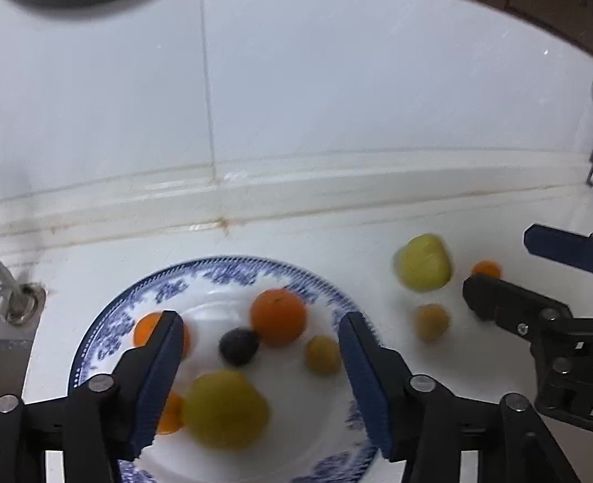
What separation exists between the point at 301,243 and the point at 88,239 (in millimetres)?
224

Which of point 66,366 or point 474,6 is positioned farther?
point 474,6

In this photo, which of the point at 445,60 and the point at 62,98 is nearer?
the point at 62,98

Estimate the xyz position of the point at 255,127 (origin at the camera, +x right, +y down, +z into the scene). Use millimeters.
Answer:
(-37, -106, 304)

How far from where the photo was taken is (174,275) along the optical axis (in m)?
0.27

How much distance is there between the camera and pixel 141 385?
0.07 metres

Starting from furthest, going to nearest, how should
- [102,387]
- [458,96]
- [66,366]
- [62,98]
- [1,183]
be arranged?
[458,96]
[1,183]
[62,98]
[66,366]
[102,387]

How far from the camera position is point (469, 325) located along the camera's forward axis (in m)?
0.26

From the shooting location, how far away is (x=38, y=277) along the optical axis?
268 mm

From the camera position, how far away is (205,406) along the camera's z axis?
0.16 m

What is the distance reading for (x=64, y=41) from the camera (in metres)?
0.20

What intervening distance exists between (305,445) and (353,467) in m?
0.03

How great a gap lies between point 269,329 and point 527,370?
220 millimetres

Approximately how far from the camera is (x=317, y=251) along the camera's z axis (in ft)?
1.05

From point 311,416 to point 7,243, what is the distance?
359 mm

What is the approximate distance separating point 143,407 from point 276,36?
28.4 cm

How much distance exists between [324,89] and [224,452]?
0.30 meters

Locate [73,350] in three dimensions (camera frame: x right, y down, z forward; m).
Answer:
(-0.174, 0.088, 0.216)

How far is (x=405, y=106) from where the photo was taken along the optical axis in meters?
0.33

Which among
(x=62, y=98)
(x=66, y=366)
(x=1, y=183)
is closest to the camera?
(x=66, y=366)

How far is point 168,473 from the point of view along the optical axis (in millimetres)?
156

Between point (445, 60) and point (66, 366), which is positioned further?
point (445, 60)

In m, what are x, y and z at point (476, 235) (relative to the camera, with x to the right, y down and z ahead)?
(0.209, -0.006, 0.354)
